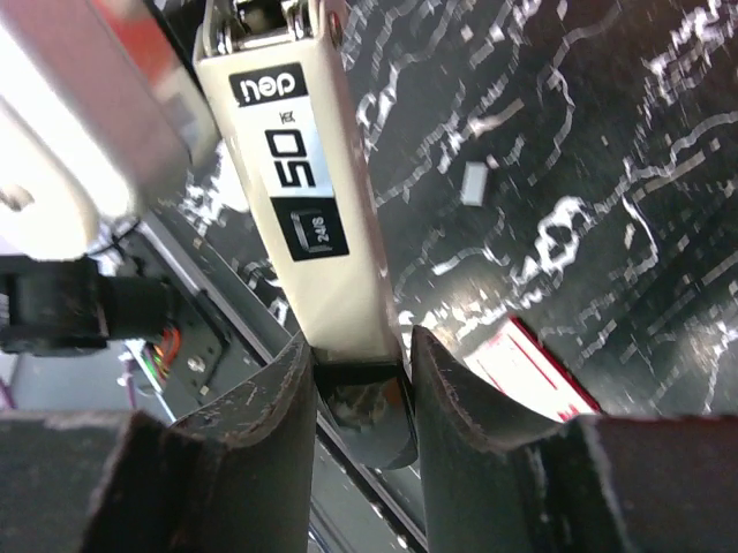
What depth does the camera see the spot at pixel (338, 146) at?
8.6 cm

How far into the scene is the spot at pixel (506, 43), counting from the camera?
28.2 cm

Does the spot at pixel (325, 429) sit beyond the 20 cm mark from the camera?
Yes

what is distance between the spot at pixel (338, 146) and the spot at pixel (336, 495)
31.6 cm

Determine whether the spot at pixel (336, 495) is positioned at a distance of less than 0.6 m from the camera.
Yes

